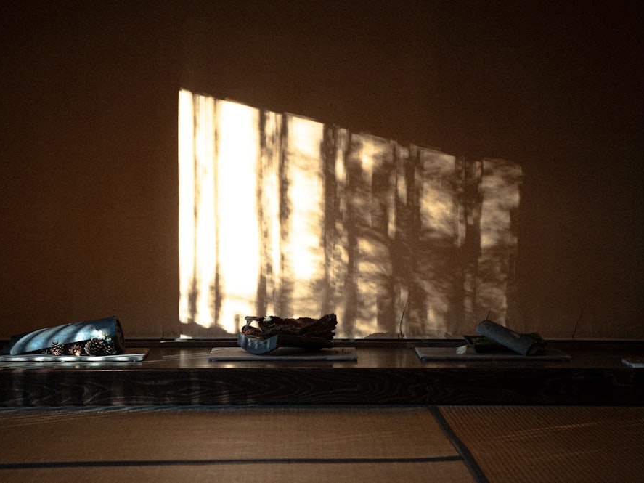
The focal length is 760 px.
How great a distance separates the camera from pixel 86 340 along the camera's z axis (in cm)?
321

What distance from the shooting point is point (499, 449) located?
8.11 feet

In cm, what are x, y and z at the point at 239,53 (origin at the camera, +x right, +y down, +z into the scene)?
(-41, -94, 380)

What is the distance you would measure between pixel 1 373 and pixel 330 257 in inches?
63.5

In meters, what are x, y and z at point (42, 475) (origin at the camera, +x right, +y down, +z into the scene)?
(-0.81, 0.68, 2.20)

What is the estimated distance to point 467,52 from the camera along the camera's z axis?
3839 mm

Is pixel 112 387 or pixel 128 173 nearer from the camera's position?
pixel 112 387

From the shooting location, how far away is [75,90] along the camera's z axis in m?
3.78

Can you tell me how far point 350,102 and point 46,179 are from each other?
5.12 feet

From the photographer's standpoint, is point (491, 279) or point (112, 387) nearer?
point (112, 387)

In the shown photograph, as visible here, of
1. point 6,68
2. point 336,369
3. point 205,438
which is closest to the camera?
point 205,438

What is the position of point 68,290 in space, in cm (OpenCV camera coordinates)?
(-127, 24, 381)

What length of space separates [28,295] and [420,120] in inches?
84.5

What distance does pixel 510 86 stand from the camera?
384cm

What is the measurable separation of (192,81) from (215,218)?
69 cm

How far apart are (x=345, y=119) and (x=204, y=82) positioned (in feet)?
2.38

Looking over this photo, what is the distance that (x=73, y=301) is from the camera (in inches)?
150

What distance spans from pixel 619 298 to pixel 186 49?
2.53 meters

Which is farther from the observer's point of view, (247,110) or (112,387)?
(247,110)

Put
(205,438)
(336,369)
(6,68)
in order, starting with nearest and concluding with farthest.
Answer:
(205,438) < (336,369) < (6,68)

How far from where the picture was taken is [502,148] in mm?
3838

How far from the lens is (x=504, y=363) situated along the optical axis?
125 inches

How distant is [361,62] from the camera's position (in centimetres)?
382
